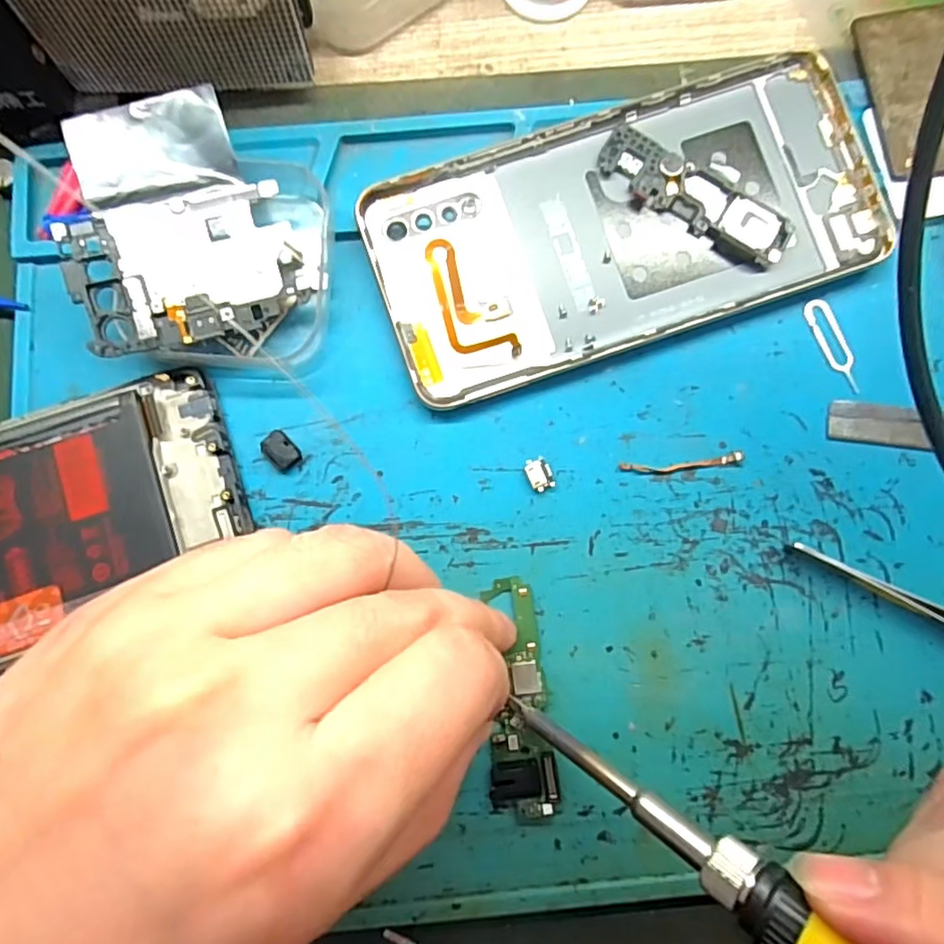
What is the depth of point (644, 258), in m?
0.19
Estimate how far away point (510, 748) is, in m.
0.18
